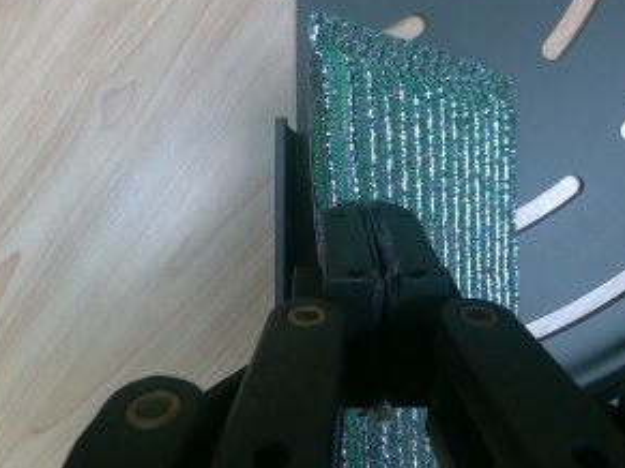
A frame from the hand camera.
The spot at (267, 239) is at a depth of 17.9 cm.
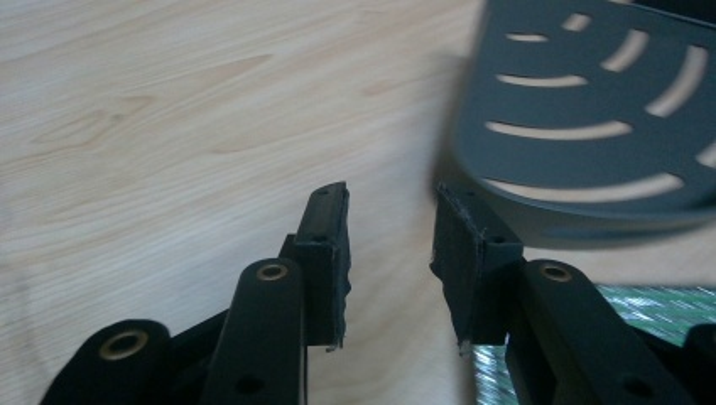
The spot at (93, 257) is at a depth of 16.2 cm.
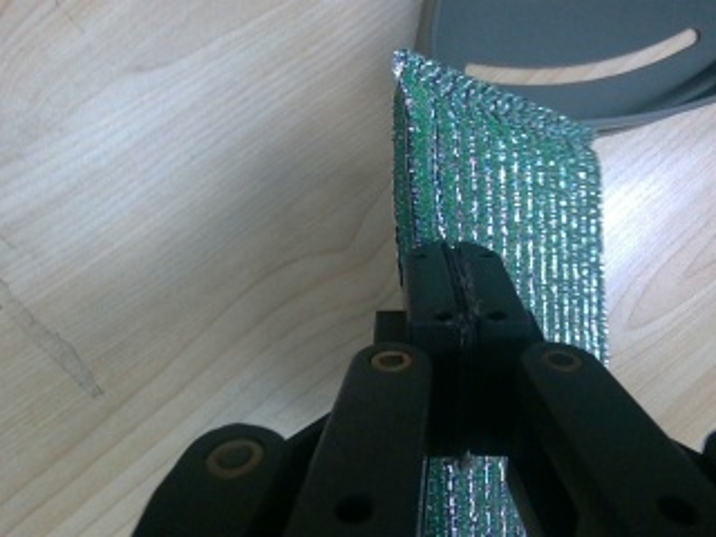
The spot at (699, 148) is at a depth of 22.2 cm.
